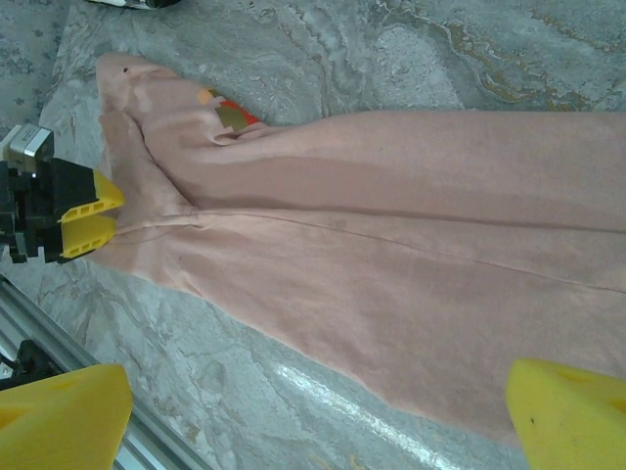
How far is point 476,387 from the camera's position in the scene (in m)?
0.245

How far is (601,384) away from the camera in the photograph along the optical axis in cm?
7.5

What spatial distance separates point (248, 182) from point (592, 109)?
26.7 centimetres

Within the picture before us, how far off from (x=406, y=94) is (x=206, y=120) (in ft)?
0.624

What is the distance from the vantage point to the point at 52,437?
69 mm

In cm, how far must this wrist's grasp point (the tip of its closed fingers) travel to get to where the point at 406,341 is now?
19.3

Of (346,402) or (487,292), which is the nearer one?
(487,292)

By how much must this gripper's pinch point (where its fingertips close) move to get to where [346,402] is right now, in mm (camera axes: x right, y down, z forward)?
(24, 92, 195)

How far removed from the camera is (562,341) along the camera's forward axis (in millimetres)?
224

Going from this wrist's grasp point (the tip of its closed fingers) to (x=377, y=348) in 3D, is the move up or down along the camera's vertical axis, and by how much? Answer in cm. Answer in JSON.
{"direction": "down", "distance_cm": 4.8}

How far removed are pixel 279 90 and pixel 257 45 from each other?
0.062 metres

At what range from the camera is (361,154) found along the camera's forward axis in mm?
304

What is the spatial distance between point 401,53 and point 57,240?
366 millimetres

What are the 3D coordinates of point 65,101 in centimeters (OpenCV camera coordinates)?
(-37.7, -20.3, 57.1)

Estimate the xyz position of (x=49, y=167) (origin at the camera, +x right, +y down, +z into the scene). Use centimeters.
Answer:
(-24.3, -6.2, 34.7)

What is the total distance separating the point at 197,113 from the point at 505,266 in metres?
0.308

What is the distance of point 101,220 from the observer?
41.1cm

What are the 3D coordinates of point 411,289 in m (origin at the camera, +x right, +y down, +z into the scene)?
(0.069, 0.039, 0.273)

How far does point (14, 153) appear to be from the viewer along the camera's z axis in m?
0.358

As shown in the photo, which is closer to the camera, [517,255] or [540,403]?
[540,403]

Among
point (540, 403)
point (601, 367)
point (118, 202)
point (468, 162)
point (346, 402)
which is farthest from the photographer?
point (118, 202)

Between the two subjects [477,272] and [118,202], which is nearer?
[477,272]

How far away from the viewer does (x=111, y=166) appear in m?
0.449

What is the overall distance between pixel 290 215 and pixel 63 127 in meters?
0.455

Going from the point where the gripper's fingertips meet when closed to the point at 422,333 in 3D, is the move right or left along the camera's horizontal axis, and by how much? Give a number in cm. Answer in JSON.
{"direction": "right", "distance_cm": 7.4}

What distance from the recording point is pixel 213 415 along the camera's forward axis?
0.354m

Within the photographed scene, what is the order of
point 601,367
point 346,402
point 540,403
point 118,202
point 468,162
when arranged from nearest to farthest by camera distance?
1. point 540,403
2. point 601,367
3. point 468,162
4. point 346,402
5. point 118,202
